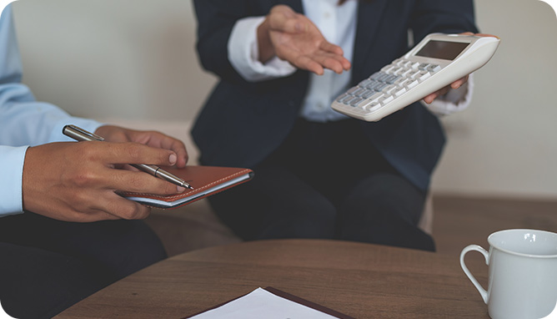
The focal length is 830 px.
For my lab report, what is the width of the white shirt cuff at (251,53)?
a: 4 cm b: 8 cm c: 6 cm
b: 8 cm
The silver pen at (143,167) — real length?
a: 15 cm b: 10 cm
a: 15 cm
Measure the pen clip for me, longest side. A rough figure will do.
4 cm
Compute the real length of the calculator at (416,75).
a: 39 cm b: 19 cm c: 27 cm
b: 19 cm
